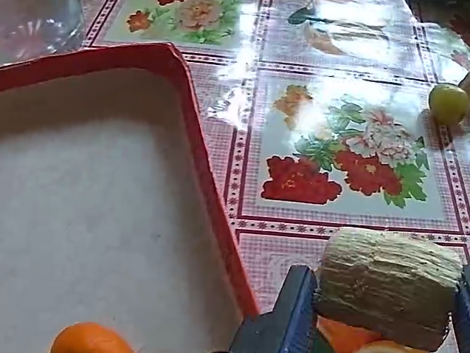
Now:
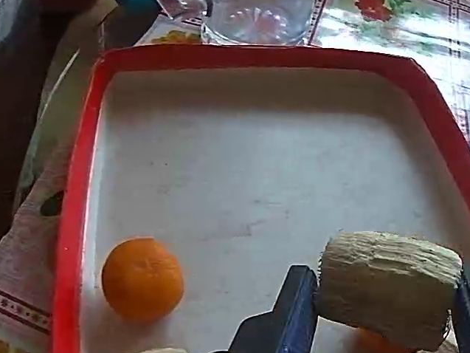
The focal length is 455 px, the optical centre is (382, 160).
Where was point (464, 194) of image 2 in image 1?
[209, 205]
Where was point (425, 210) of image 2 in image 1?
[167, 228]
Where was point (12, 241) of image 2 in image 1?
out of view
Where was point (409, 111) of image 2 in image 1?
[171, 105]
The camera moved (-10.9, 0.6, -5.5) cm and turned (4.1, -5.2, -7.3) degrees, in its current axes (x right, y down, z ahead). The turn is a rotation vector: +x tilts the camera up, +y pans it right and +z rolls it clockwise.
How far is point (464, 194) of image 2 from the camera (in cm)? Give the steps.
In image 1: (209, 205)
Lens distortion: too large to triangulate
Depth by eye ≈ 25.4 cm
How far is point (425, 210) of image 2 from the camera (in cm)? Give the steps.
In image 1: (167, 228)
Lens distortion: too large to triangulate
Depth by eye ≈ 25.3 cm
